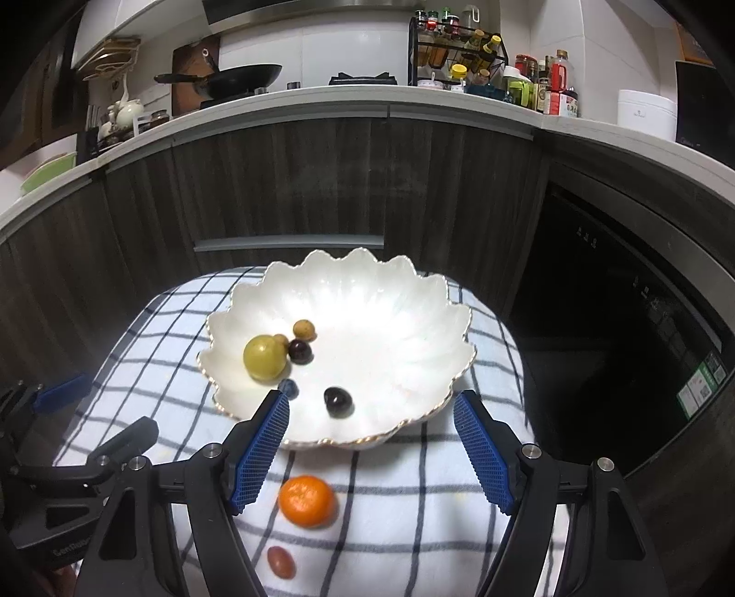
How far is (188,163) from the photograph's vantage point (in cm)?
56.8

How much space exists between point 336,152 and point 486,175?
0.366m

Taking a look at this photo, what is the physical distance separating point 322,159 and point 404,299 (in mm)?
445

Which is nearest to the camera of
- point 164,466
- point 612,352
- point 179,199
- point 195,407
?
point 164,466

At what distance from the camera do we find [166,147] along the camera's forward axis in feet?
1.719

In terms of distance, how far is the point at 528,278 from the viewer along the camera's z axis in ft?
2.241

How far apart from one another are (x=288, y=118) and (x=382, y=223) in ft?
1.182

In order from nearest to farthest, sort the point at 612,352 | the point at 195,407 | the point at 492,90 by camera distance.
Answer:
the point at 195,407, the point at 612,352, the point at 492,90

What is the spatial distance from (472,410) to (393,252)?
0.681 metres

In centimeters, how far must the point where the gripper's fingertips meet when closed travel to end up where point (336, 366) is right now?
18.9

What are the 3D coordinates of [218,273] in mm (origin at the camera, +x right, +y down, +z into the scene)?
(-289, -81, 477)

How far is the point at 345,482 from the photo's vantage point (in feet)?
0.704

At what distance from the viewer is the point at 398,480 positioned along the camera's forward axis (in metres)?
0.215

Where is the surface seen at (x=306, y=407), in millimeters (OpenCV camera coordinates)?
(-65, 91, 268)

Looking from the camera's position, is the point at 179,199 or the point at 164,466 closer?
the point at 164,466

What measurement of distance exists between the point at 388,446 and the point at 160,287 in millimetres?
1019

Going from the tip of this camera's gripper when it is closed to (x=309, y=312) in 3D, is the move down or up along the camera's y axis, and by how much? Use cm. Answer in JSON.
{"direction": "up", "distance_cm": 4.1}

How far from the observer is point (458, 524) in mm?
176

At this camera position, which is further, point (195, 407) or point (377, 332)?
point (377, 332)

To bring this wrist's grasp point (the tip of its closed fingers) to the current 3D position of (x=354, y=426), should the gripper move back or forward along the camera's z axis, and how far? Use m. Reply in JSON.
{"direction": "forward", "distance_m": 0.119}

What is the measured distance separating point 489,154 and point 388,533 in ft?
2.385

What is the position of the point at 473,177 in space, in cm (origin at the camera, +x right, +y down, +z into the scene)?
(24.8, -33.8, 59.8)

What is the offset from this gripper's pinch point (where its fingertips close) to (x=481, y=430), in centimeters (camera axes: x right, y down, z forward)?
(3.7, 0.3, -4.2)

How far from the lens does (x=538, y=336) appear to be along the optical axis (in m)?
0.638

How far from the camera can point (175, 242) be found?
0.720 metres

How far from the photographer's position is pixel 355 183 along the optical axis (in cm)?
62.8

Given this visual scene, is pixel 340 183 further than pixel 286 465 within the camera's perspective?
Yes
